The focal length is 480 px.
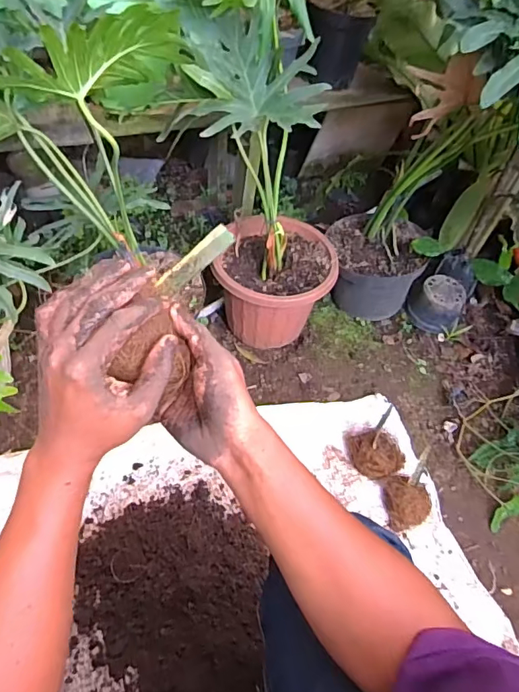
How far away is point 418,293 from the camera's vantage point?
52.20 inches

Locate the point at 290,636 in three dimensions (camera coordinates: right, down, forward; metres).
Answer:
(0.028, 0.269, 0.446)

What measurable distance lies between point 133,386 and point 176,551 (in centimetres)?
54.6

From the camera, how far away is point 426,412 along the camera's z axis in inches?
46.24

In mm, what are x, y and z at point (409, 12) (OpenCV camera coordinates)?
(378, -843, 1215)

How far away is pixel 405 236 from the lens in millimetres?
1267

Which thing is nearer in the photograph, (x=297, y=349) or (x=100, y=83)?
(x=100, y=83)

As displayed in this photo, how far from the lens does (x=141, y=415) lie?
1.228 feet

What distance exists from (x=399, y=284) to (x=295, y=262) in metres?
0.274

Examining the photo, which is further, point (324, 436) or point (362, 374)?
point (362, 374)

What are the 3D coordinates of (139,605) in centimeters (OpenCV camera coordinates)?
(-19.3, 41.7, 77.5)

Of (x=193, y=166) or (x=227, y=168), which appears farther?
(x=193, y=166)

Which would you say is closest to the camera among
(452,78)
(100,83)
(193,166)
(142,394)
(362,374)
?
(142,394)

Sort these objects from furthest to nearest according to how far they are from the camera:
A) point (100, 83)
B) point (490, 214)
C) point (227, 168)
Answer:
point (227, 168) > point (490, 214) > point (100, 83)

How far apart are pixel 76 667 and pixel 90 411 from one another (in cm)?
60.3

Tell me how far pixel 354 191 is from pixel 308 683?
1695 millimetres

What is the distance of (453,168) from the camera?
1.564 m

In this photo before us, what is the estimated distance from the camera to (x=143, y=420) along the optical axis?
37.8cm

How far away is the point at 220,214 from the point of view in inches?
61.53

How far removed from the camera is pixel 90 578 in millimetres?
797

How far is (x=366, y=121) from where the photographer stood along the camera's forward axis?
1645mm

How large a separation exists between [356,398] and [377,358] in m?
0.154

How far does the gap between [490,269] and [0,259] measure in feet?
3.976
